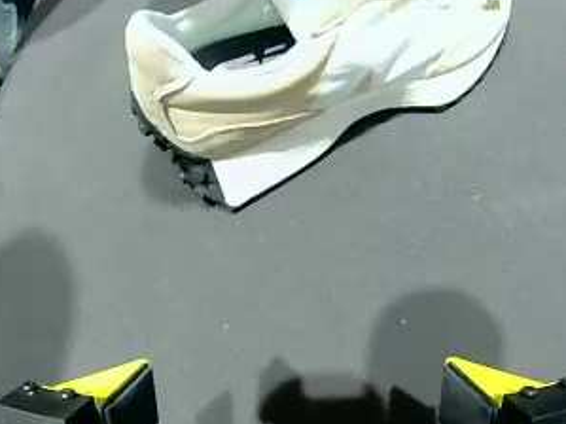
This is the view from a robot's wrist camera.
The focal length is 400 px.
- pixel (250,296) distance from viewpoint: 22.7 centimetres
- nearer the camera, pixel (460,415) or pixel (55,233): pixel (460,415)
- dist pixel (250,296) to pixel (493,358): 14.1 centimetres
